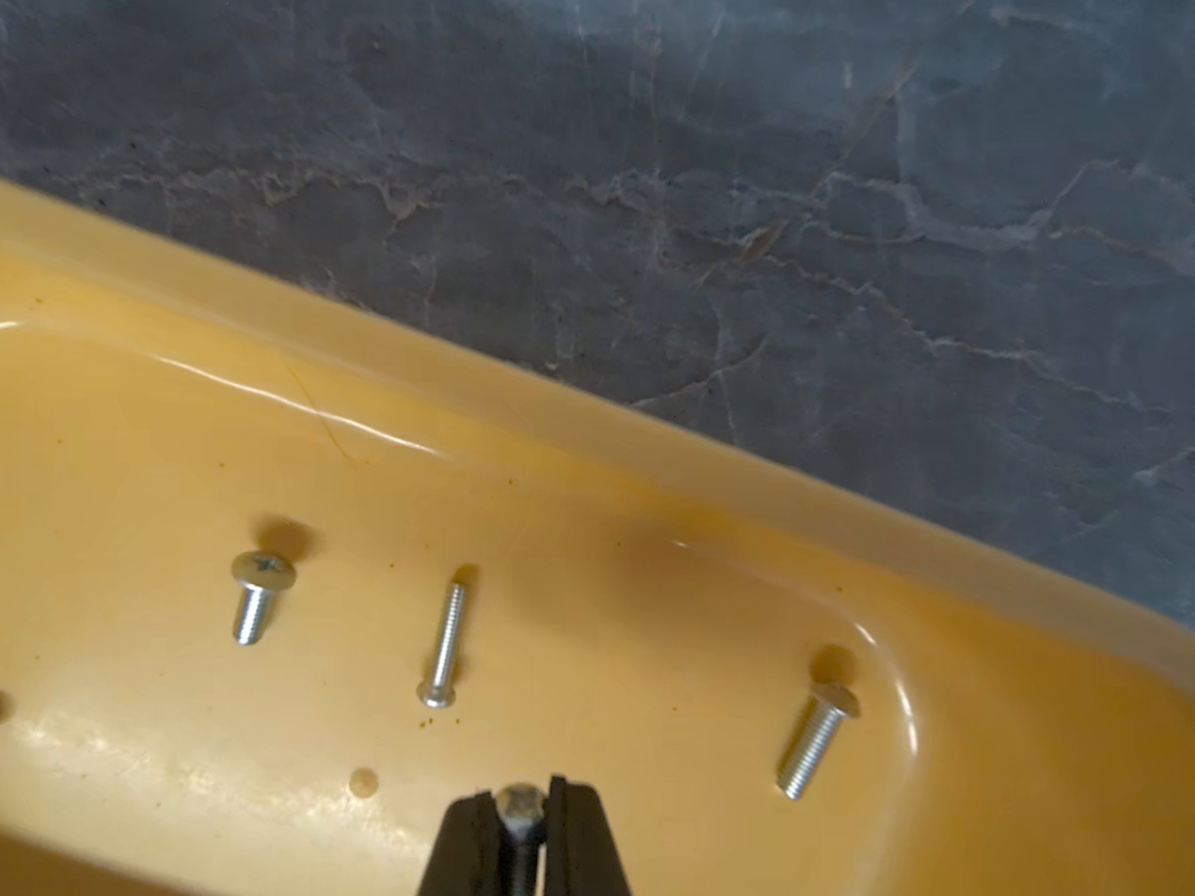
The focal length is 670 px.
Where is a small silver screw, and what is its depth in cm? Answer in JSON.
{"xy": [830, 701], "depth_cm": 13.6}
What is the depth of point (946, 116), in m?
0.13
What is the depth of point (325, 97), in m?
0.12
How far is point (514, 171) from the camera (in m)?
0.13
